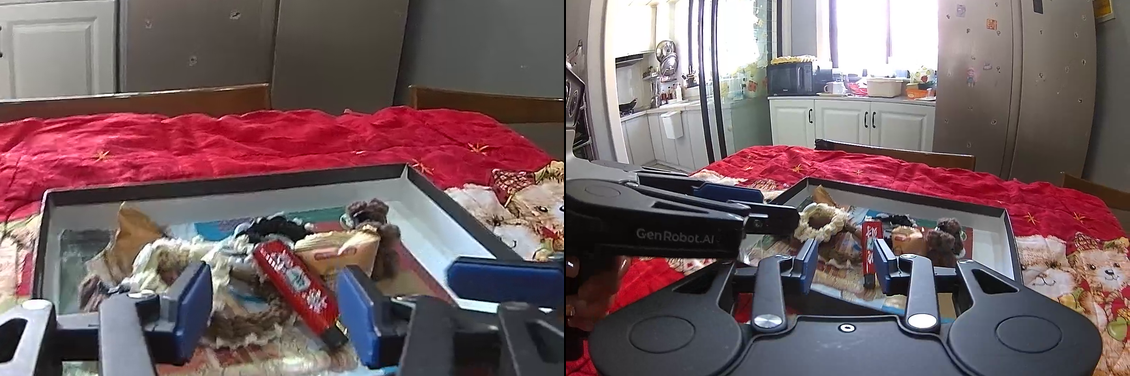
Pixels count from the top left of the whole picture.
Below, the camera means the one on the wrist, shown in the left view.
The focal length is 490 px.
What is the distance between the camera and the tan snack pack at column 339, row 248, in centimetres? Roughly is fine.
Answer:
31 cm
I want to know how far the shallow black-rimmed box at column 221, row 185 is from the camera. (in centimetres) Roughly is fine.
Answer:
39 cm
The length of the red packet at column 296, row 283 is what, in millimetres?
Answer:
81 mm
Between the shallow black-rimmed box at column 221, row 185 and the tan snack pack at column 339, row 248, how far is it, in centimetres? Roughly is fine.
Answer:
12 cm
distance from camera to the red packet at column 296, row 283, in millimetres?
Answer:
286 mm
